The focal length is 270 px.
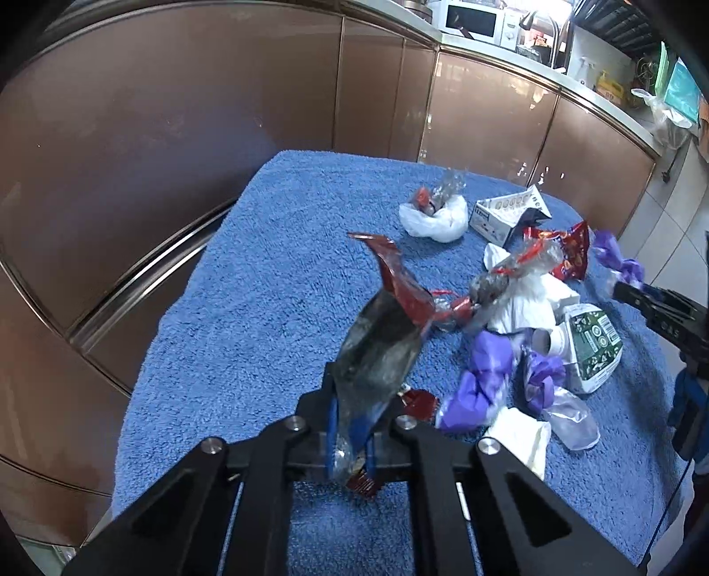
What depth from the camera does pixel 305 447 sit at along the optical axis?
0.07 metres

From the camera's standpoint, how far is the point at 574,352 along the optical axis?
0.456ft

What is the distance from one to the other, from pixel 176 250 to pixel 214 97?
0.20m

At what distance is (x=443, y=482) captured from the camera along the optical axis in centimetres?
5.2

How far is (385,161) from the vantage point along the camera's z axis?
0.38 metres

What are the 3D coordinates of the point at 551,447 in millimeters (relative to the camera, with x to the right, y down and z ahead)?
(139, 104, 128)

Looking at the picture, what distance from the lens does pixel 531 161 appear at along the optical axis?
0.71 m

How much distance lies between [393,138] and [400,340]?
2.629ft

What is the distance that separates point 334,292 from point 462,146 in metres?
0.94

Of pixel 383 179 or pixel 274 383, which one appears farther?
pixel 383 179

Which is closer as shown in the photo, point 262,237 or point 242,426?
point 242,426

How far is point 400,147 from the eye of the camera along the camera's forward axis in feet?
2.57

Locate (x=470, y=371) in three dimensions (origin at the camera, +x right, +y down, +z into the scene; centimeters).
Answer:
(7.1, 4.3, 14.5)

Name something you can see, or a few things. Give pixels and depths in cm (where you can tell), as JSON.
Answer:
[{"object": "microwave", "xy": [469, 19]}, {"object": "dark foil wrapper", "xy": [380, 349], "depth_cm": 9.0}]

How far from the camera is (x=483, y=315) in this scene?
0.588 feet

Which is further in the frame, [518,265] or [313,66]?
[313,66]

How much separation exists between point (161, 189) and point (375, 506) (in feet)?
1.19

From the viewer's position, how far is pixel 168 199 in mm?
261
